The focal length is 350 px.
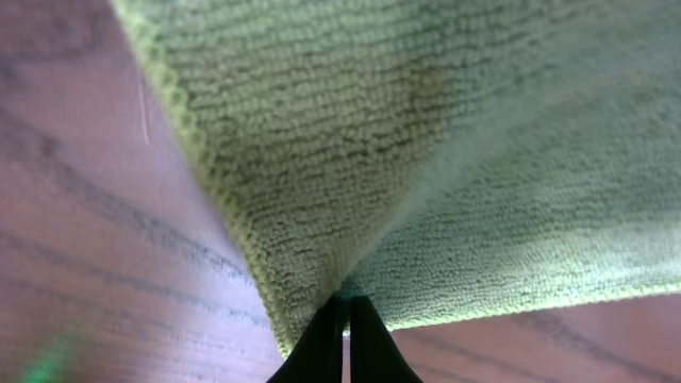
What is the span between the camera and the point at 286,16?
6.1cm

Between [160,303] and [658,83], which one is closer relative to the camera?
[658,83]

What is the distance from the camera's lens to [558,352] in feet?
0.350

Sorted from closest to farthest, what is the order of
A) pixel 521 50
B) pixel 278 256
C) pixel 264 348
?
1. pixel 521 50
2. pixel 278 256
3. pixel 264 348

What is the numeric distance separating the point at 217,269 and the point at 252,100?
46 mm

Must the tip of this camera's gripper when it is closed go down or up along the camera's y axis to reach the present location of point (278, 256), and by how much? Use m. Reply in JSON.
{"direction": "up", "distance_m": 0.018}

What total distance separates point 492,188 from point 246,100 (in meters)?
0.057

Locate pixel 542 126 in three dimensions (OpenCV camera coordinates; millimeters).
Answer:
(41, -14, 71)

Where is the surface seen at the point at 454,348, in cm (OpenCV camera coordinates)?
(3.4, 4.7, 10.4)

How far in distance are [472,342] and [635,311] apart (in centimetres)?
4.7

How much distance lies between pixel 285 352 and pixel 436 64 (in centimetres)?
8.8

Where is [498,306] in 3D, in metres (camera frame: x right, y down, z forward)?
(0.043, 0.032, 0.095)

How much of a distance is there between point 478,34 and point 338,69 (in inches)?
1.02

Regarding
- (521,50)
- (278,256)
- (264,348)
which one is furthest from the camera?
(264,348)

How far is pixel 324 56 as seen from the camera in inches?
2.51

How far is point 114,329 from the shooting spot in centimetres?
9.8

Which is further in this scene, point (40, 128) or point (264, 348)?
point (264, 348)

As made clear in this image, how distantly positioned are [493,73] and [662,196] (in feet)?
0.171

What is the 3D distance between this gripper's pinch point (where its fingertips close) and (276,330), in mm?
19

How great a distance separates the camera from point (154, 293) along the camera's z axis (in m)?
0.092

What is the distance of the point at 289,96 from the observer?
66 mm

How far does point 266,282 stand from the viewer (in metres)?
0.087

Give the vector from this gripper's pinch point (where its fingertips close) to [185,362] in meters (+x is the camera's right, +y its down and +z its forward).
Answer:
(-0.048, 0.019, 0.011)

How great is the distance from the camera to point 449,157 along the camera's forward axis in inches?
2.91

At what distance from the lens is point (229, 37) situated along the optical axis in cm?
6.1

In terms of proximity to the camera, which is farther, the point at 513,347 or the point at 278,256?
the point at 513,347

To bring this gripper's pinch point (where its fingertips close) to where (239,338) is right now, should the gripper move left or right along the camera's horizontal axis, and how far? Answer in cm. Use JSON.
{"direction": "left", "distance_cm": 2.9}
